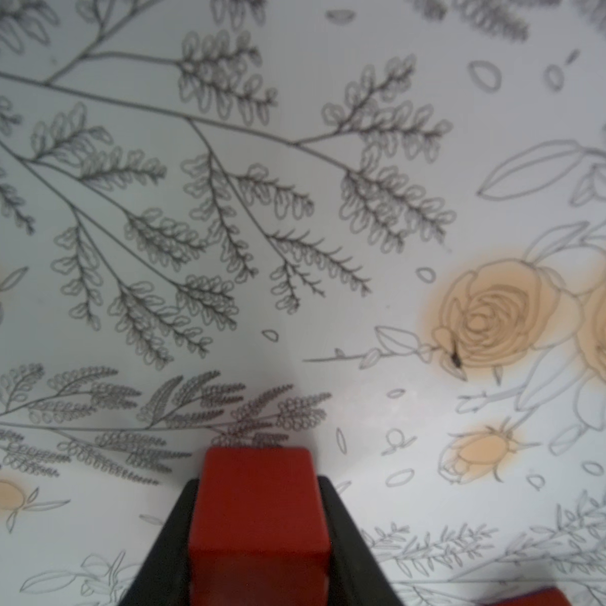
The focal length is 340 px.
Fingertips to the red block located at x=259, y=548: how far?
0.026 metres

